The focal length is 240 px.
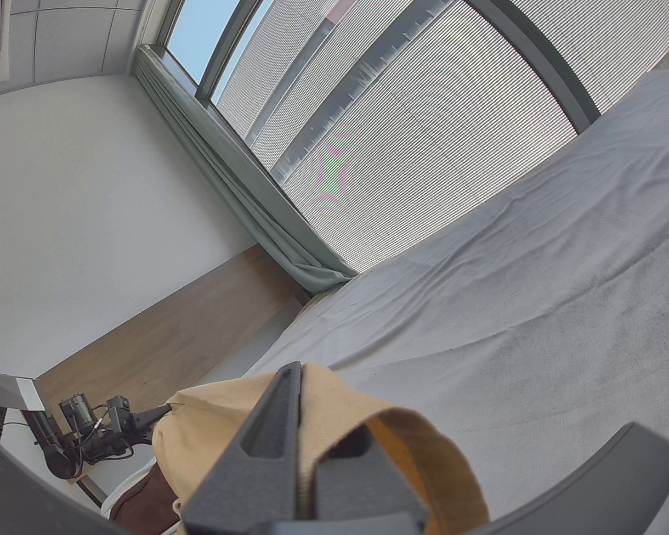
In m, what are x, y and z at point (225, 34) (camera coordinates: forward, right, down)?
(0.953, -0.632, -1.433)

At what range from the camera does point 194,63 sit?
1210 mm

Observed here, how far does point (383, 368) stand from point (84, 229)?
4.408ft

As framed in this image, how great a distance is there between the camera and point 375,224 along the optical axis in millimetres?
1165

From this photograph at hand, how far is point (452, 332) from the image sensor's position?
401mm

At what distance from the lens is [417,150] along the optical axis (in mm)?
931

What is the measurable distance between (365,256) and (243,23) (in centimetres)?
158.1

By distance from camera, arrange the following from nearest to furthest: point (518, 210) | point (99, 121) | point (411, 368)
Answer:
point (411, 368), point (518, 210), point (99, 121)

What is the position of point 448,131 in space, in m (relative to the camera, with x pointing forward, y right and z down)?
(0.848, 0.486, -0.541)

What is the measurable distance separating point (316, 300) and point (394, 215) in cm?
60.5

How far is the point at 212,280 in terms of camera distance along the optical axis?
1110 millimetres

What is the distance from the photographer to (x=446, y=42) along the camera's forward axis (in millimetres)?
672

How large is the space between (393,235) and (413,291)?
1.825 ft

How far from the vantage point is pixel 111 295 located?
2.512 ft

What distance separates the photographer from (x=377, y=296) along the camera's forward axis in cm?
80.7

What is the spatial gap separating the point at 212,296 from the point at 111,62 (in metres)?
2.11

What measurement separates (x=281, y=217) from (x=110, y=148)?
117.8cm

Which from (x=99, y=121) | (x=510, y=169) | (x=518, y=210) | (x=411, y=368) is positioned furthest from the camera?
(x=99, y=121)

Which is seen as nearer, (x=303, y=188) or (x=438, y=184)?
(x=438, y=184)

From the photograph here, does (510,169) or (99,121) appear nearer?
(510,169)

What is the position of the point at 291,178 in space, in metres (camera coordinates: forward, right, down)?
(1.248, -0.233, -0.493)

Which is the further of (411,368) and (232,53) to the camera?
(232,53)

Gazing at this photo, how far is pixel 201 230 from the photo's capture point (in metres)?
1.20
